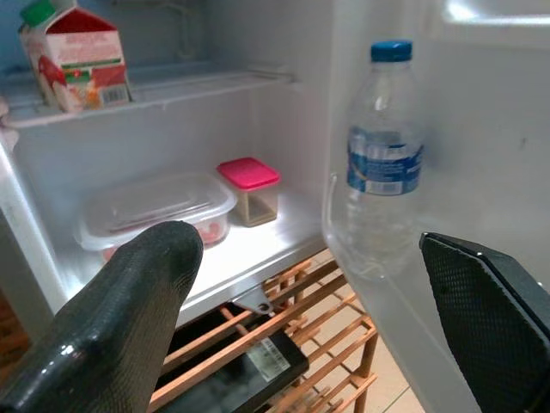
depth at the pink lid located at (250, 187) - 46.6 centimeters
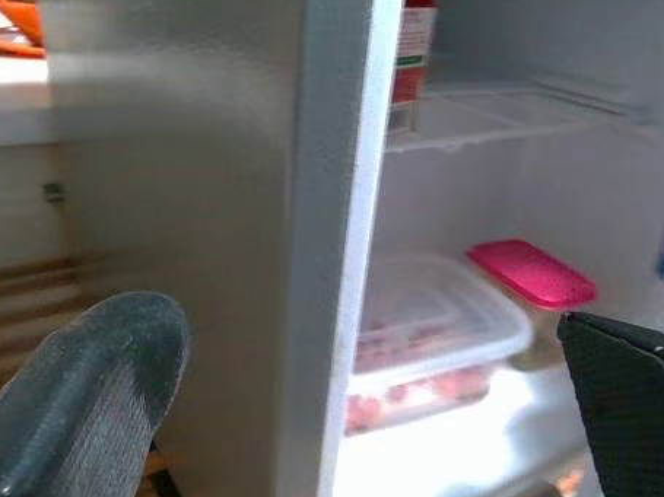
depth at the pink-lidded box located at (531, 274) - 47.1 centimeters
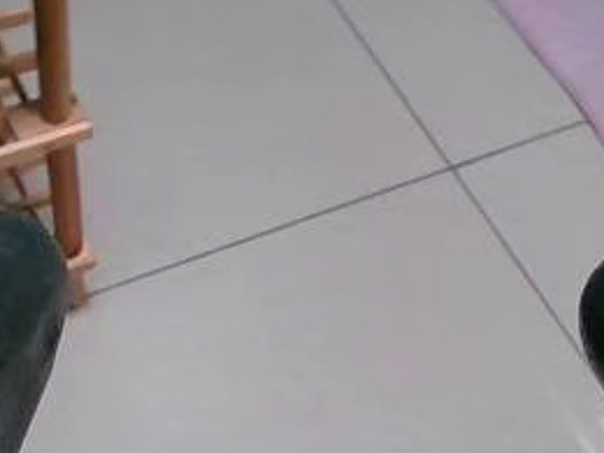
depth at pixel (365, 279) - 88.1 centimeters
